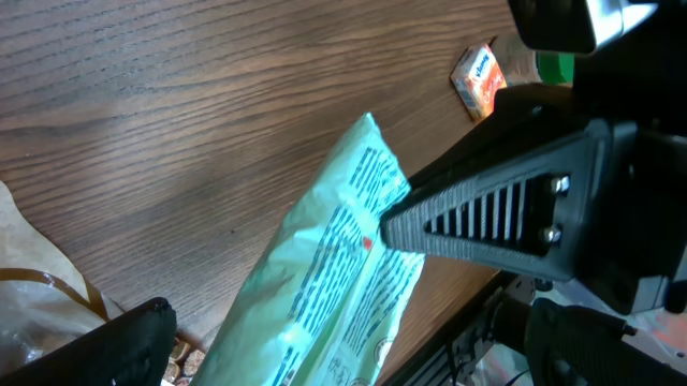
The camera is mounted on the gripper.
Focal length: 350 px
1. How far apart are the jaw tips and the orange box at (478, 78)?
352 mm
